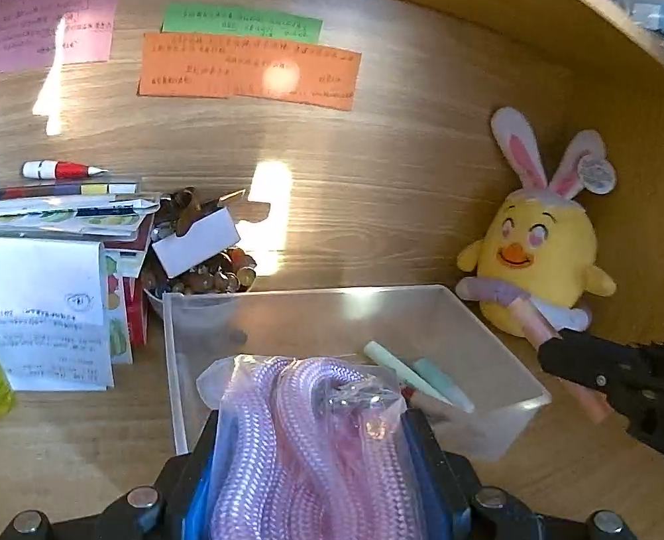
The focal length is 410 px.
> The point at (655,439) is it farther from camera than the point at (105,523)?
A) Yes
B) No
A
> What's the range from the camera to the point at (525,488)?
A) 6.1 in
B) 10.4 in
B
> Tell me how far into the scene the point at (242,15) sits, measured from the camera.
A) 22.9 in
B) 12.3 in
B
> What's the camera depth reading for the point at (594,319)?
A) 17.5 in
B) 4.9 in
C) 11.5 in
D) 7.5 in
A
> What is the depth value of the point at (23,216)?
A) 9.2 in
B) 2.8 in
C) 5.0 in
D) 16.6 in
A
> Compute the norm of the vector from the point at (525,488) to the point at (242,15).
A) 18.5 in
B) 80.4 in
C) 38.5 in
A
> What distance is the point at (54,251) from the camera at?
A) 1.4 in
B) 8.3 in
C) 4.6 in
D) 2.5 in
B
